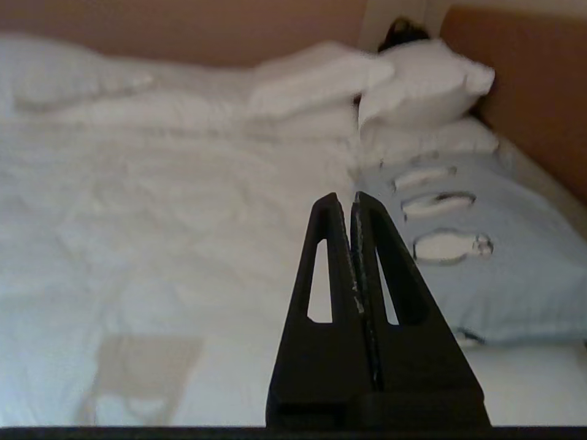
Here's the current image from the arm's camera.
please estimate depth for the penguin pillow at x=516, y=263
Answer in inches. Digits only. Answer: 20.3
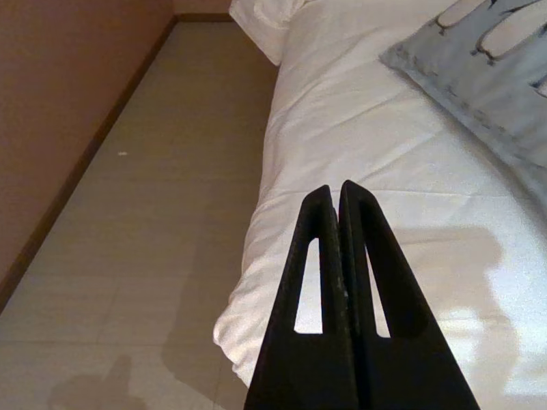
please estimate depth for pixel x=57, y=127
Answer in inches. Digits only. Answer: 52.8
